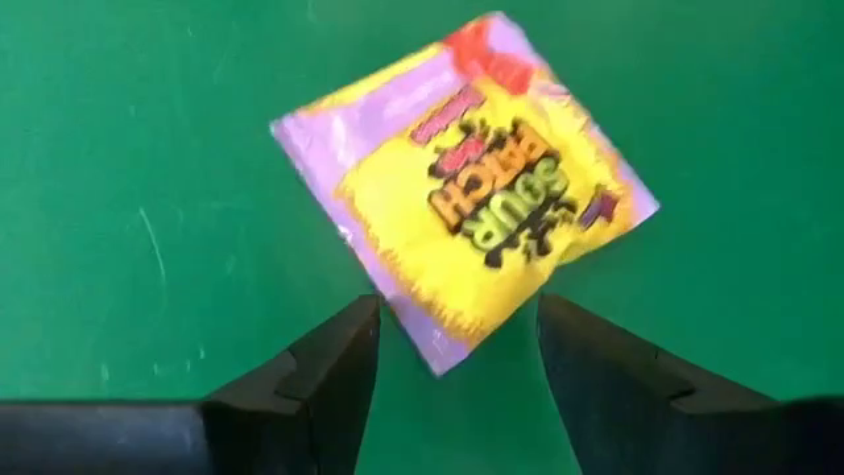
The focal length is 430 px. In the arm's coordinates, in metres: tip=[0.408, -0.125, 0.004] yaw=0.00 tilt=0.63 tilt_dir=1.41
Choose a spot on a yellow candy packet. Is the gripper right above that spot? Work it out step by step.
Yellow candy packet: pixel (468, 185)
Spot straight below the gripper: (464, 315)
Error right in the picture ≈ 0.001 m
Error up in the picture ≈ 0.033 m
Picture right, in the arm's axes = (cos(yaw), sin(yaw)) = (cos(0.00), sin(0.00)) = (1.000, 0.000)
Picture up, in the arm's axes = (-sin(yaw), cos(yaw)) = (0.000, 1.000)
Move = error right × picture right + error up × picture up = 0.001 × (1.000, 0.000) + 0.033 × (0.000, 1.000) = (0.001, 0.033) m
Goal = tip + move = (0.408, -0.125) + (0.001, 0.033) = (0.409, -0.092) m
Length of the move = √(0.001² + 0.033²) = 0.033 m
Lined up (within 0.02 m)? 0.033 ≥ 0.02, so no
